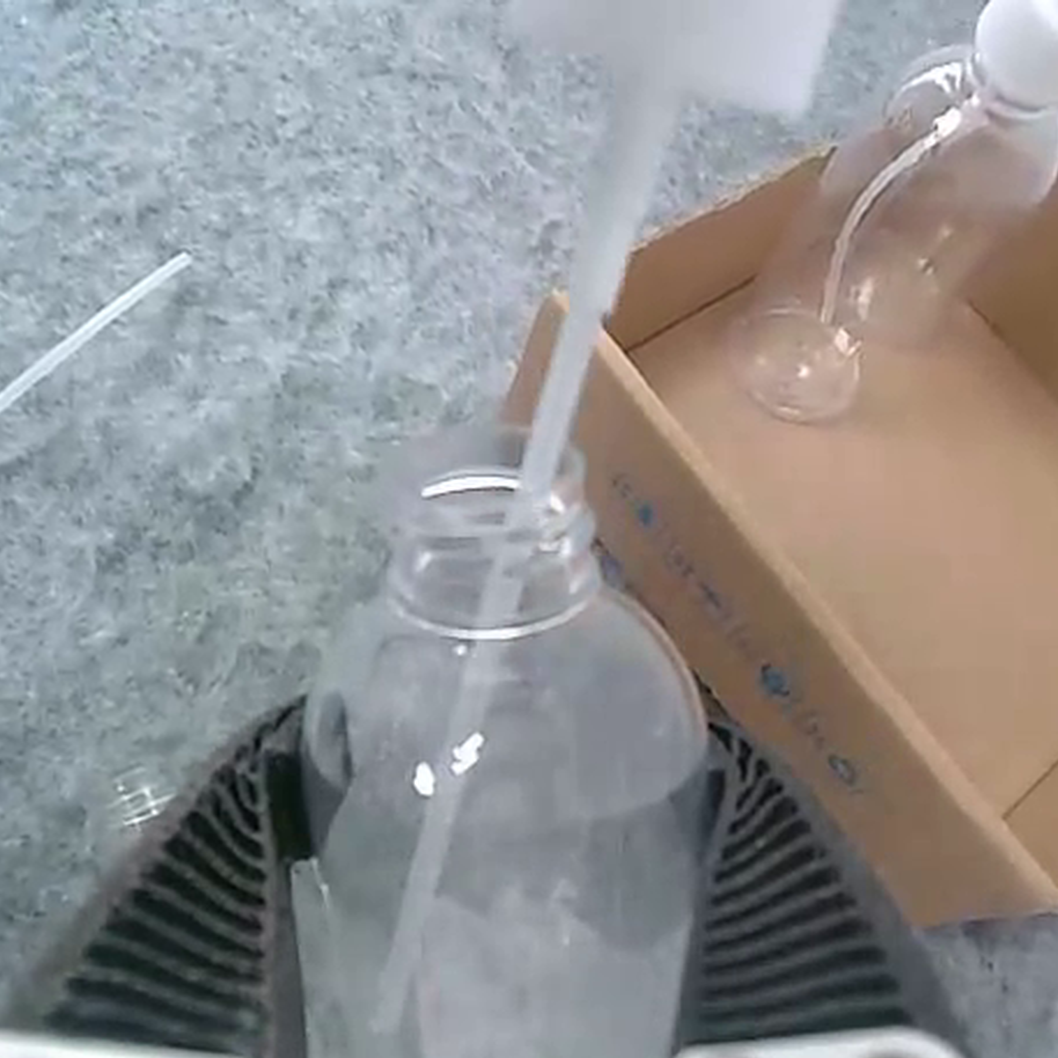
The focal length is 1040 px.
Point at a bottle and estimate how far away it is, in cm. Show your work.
Location: (545, 985)
Edge pixels: (309, 769), (704, 769)
Size in the image = 704 - 309 = 395 px
Actual size ≈ 4.6 cm
Depth = focal length · actual size / size in the image = 1040 · 4.6 / 395 = 12.1 cm
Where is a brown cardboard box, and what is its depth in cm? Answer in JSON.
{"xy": [982, 596], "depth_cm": 28.2}
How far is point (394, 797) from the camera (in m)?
0.12
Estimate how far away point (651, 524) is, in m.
0.24
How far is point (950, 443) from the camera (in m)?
0.30
